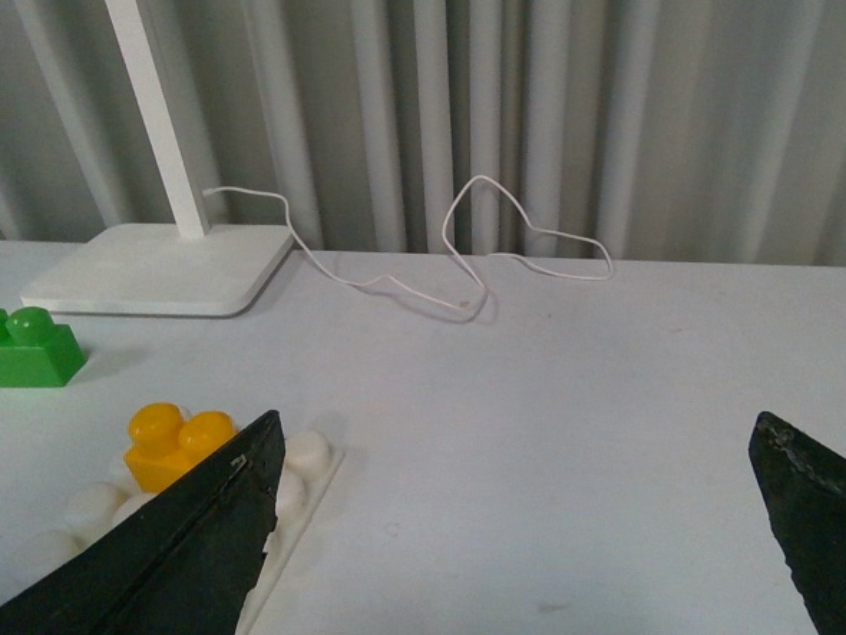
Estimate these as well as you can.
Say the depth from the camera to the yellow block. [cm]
About 29.6 centimetres.
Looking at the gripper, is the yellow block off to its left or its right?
I'm going with left.
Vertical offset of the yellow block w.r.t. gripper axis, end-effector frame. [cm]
It's 14.5 centimetres down.
